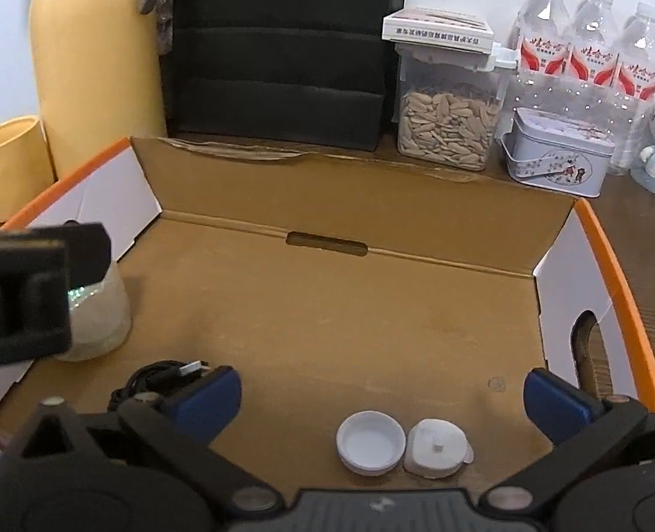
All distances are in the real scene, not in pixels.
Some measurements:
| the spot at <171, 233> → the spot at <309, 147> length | 200 millimetres. |
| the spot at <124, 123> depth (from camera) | 379 millimetres. |
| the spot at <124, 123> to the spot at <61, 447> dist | 380 millimetres. |
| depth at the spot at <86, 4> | 294 millimetres. |
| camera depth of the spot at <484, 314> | 255 millimetres. |
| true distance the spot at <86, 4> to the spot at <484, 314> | 415 millimetres. |
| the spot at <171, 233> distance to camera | 318 millimetres. |
